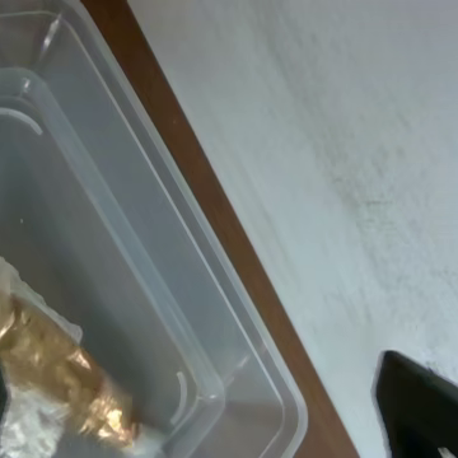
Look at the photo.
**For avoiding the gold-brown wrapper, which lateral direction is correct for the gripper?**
right

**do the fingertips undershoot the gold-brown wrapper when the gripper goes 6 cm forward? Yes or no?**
yes

